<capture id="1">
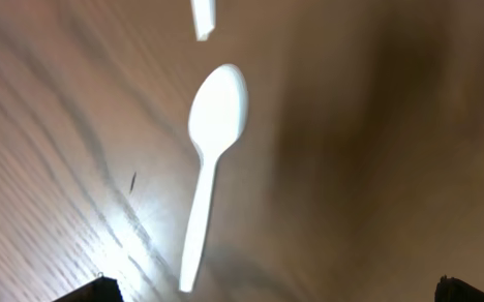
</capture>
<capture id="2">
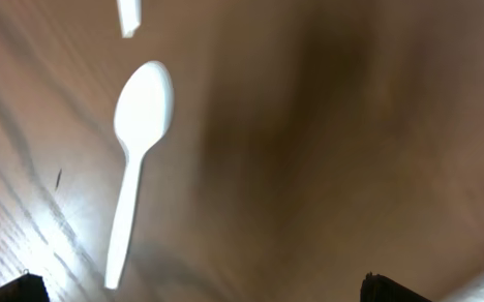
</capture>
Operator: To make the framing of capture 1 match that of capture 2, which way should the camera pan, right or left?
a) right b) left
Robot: a) right
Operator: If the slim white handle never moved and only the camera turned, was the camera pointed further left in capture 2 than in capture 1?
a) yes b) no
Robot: b) no
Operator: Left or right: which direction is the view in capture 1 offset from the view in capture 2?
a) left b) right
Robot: a) left
